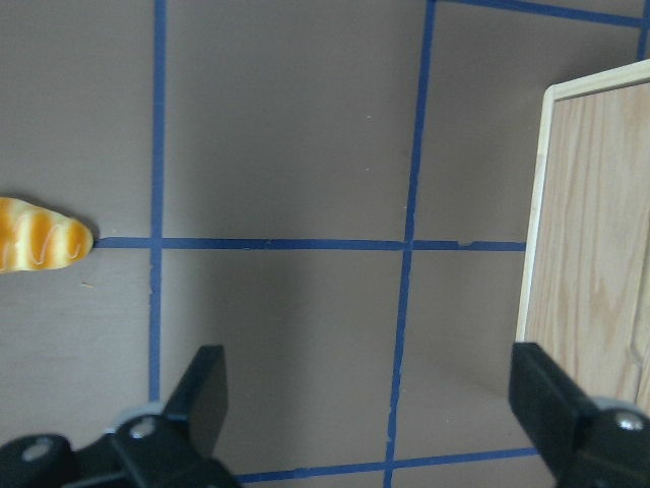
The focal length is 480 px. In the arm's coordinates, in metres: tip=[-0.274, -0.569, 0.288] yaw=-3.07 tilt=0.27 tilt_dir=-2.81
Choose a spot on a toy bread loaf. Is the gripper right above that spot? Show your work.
Toy bread loaf: at (39, 238)
Where the gripper would land: (272, 242)
Gap right in the image ≈ -0.187 m
Gap up in the image ≈ 0.016 m
Image right, in the arm's axes = (cos(yaw), sin(yaw)) = (cos(-3.07), sin(-3.07)) = (-0.997, -0.072)
Image up, in the arm's axes = (-sin(yaw), cos(yaw)) = (0.072, -0.997)
Move = gap right · image right + gap up · image up = -0.187 · (-0.997, -0.072) + 0.016 · (0.072, -0.997) = (0.188, -0.002) m
Goal = tip + move = (-0.274, -0.569) + (0.188, -0.002) = (-0.086, -0.571) m
Distance to move = √(0.188² + (-0.002)²) = 0.188 m
Lined up (within 0.02 m)? 0.188 ≥ 0.02, so no
